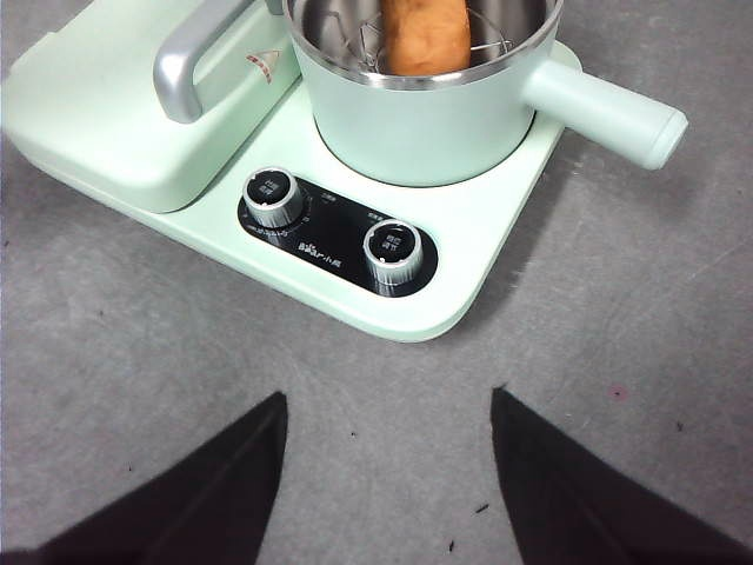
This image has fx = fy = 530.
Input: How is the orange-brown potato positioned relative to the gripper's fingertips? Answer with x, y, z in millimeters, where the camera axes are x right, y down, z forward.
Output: 22, -166, 169
